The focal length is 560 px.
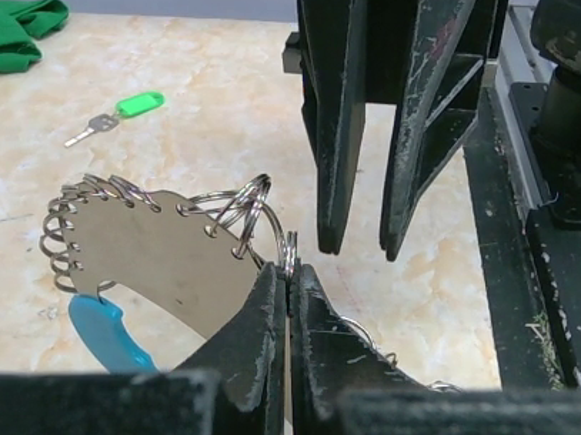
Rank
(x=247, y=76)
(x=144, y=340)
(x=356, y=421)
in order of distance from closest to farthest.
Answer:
(x=356, y=421) < (x=144, y=340) < (x=247, y=76)

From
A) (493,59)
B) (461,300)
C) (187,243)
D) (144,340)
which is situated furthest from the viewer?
(461,300)

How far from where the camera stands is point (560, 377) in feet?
1.061

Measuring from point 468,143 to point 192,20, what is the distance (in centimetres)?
36.6

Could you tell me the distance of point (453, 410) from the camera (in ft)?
0.109

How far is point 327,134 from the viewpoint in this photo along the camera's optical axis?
0.155m

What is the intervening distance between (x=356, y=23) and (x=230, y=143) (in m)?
0.321

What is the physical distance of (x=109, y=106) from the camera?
0.519 meters

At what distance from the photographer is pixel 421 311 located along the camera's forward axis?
34.0 centimetres

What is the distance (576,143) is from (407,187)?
1.117ft

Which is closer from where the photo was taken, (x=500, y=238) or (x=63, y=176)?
(x=500, y=238)

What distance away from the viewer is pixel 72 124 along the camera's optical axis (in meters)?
0.495

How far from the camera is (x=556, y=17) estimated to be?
1.239ft

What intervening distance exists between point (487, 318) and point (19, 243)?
313 mm

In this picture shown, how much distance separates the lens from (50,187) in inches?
16.93

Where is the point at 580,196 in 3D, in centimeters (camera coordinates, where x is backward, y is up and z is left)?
(-40.4, 1.6, -21.1)

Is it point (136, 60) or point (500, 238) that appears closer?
point (500, 238)

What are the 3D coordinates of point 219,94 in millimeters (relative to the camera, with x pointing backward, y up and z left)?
(-535, 118, 69)

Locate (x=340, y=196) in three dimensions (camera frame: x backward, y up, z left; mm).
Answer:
(-157, 6, -14)

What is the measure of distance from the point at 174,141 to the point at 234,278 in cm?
33.7

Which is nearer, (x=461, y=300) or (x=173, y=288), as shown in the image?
(x=173, y=288)

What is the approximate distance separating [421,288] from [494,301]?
5.3 cm

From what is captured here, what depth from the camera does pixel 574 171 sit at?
42.5 cm
